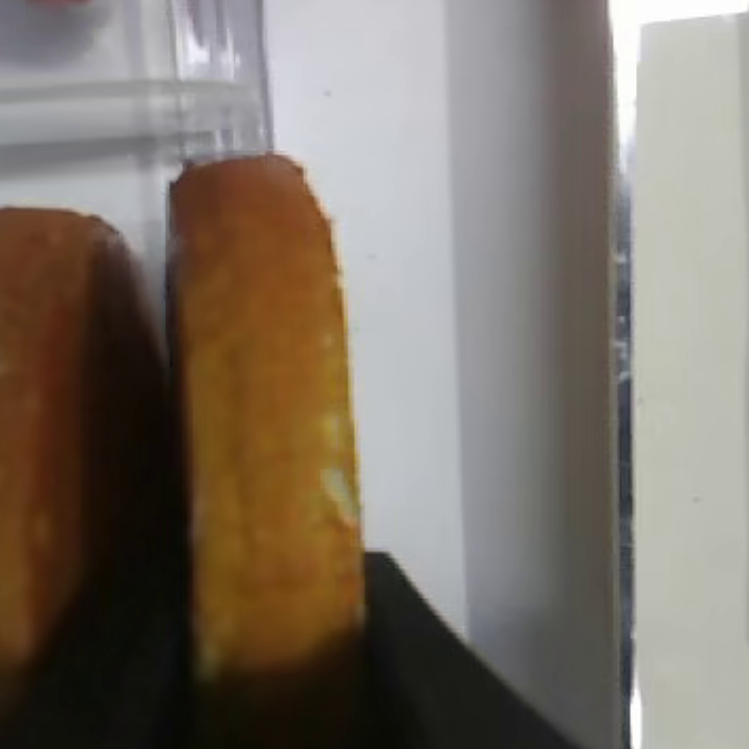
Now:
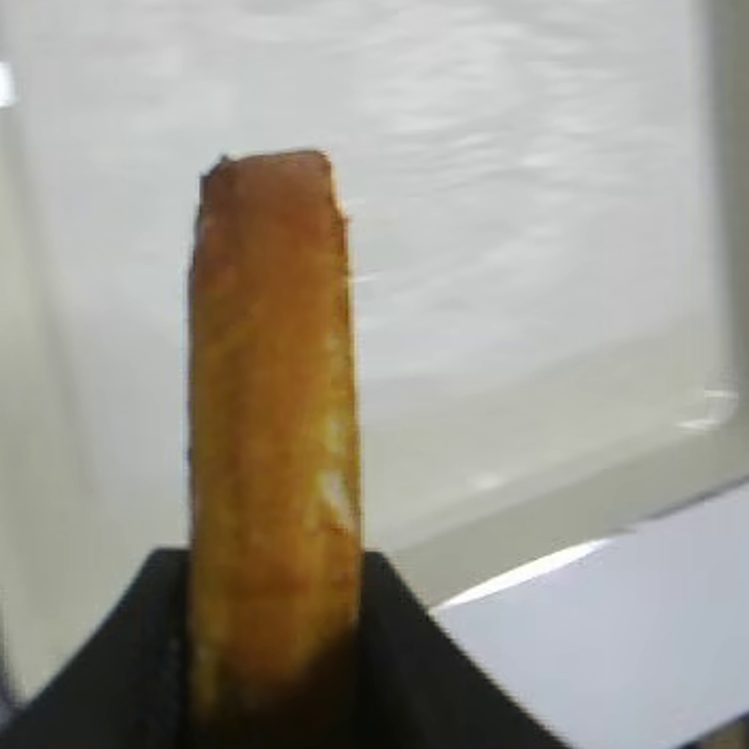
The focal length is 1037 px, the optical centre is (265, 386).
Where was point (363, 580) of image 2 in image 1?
on the gripper
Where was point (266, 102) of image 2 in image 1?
out of view
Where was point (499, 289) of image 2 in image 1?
out of view
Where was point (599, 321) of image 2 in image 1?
out of view
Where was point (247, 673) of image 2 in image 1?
moved
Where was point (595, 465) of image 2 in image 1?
out of view
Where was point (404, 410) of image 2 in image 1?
out of view
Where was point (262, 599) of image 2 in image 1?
moved
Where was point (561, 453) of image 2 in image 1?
out of view
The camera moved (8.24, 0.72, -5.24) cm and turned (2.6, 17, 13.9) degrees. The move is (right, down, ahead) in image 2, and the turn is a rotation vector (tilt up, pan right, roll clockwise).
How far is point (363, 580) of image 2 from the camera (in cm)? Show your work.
Match in image 1: it moves with the camera, so can't triangulate
Estimated depth ≈ 10.7 cm
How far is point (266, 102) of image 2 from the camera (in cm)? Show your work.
Match in image 1: out of view, so can't triangulate
Estimated depth ≈ 27.5 cm
